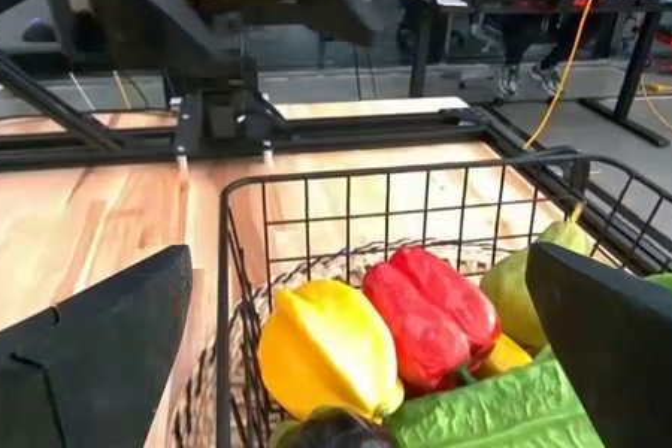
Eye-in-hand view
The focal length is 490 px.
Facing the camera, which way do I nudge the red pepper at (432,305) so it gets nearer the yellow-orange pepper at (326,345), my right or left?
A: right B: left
A

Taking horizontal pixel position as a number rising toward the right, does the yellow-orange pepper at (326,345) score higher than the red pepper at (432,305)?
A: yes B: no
B

